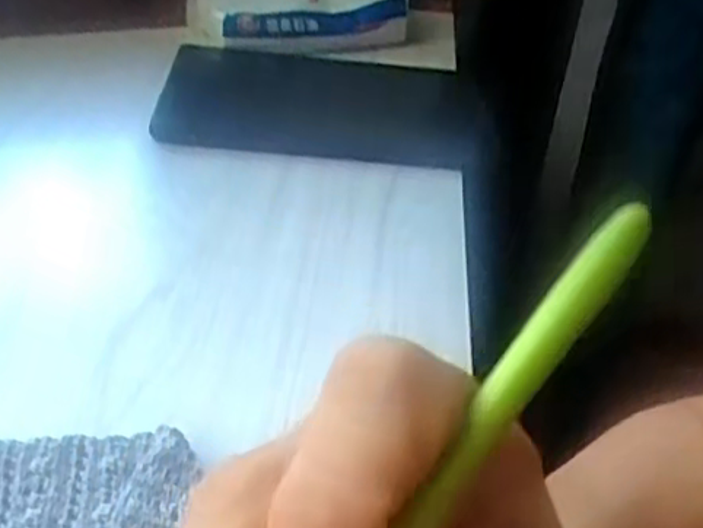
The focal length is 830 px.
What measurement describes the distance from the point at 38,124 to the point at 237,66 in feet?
0.73

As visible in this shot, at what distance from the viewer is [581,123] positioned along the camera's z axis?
33.35 inches

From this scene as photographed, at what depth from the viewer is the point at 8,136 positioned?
2.648 ft

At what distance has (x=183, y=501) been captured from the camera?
0.970ft

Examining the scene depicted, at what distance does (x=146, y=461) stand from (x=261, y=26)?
1.539ft

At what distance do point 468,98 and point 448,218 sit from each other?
0.847 ft

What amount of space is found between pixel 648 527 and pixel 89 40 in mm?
568

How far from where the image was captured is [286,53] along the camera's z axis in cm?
70.4

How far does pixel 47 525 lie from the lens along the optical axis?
11.56 inches

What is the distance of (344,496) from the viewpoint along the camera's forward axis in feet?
0.36

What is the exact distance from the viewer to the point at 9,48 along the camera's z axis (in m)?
0.70

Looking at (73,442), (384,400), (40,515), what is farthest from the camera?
(73,442)

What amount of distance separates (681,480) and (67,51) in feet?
1.91

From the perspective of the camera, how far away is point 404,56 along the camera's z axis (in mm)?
775

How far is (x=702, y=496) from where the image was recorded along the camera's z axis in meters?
0.30

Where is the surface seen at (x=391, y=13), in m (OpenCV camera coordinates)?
(0.035, -0.219, 0.749)

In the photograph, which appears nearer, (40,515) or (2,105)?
(40,515)

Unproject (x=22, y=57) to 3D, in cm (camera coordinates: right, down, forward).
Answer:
(-27.8, -17.4, 70.8)

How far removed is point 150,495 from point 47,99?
55.6 cm

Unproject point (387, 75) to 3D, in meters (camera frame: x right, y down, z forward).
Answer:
(0.029, -0.156, 0.704)

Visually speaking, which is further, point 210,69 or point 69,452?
point 210,69

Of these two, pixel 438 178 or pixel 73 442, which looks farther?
pixel 438 178

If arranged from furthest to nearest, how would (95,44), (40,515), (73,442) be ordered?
(95,44) → (73,442) → (40,515)
